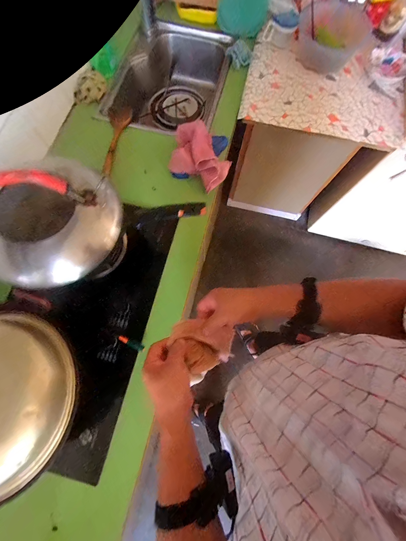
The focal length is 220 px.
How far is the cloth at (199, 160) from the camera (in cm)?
71.3
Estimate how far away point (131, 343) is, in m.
0.592
